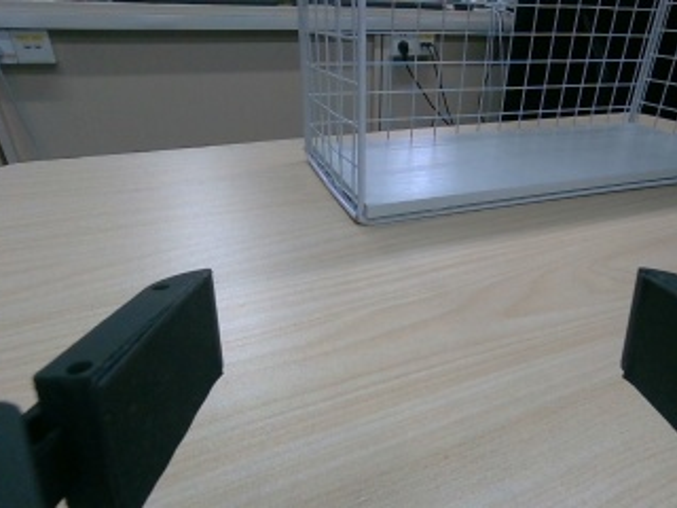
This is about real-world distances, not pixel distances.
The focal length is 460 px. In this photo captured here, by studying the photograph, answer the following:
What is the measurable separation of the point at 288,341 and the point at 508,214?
19.9 centimetres

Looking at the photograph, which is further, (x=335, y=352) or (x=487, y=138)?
(x=487, y=138)

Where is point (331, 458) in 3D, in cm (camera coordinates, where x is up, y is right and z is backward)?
(-6.9, -0.2, -15.6)

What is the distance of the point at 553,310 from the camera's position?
0.735 feet

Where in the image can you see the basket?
(358,128)

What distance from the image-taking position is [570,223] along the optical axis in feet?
1.02

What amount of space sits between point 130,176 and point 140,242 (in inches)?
5.07

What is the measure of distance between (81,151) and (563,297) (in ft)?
5.23

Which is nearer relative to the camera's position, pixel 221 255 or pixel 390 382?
pixel 390 382

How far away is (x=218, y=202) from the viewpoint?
351mm

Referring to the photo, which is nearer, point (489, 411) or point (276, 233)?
point (489, 411)

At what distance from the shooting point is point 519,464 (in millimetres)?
149

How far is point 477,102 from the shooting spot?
1854 millimetres

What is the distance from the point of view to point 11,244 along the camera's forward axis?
0.30m

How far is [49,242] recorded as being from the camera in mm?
297

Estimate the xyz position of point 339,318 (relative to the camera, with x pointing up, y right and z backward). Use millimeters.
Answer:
(-31, 1, -224)

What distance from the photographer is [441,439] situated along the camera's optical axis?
160 mm

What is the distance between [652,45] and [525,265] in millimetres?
451
